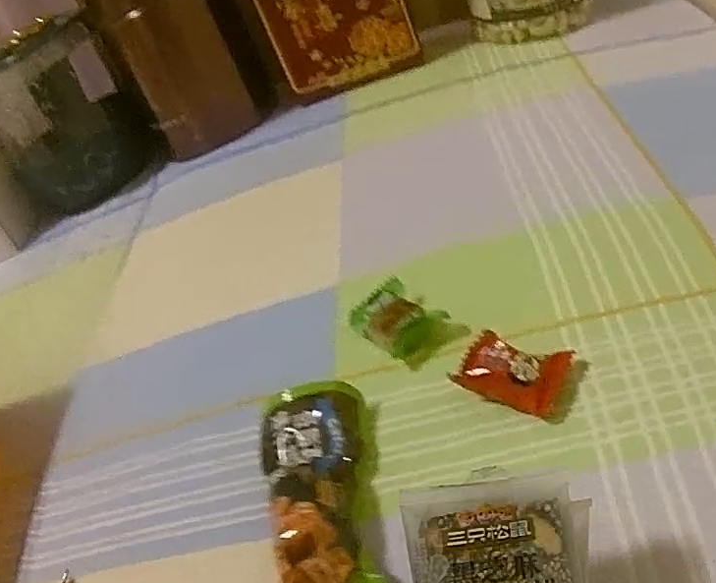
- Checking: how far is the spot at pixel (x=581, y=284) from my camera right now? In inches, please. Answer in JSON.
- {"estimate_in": 12.2}
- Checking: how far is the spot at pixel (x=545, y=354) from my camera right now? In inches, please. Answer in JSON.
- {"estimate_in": 11.2}
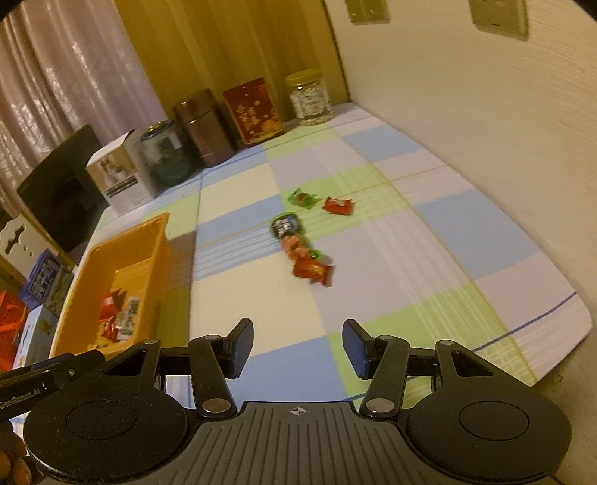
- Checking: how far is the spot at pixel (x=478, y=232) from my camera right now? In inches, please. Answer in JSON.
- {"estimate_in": 12.1}
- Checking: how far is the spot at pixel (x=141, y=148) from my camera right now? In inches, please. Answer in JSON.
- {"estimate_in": 23.9}
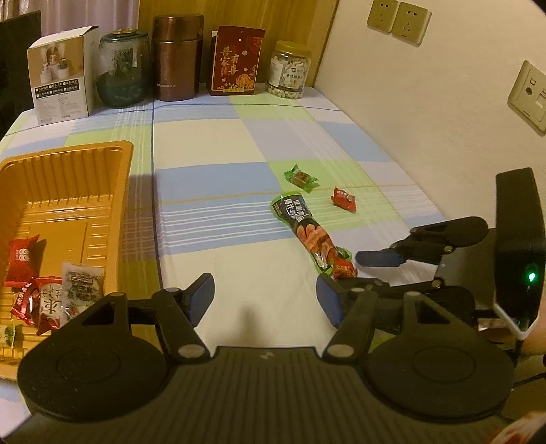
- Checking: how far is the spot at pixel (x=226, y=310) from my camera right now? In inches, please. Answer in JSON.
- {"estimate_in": 8.8}
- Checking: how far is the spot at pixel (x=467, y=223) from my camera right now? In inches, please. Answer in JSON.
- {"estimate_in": 7.3}
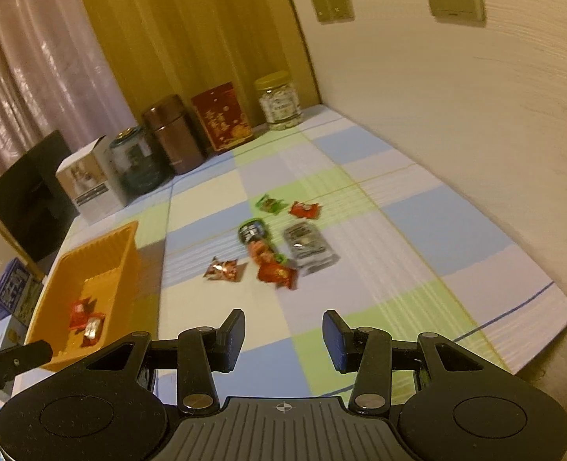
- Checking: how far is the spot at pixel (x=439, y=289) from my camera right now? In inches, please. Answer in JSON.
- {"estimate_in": 11.0}
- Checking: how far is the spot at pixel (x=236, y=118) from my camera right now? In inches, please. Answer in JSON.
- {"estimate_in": 27.0}
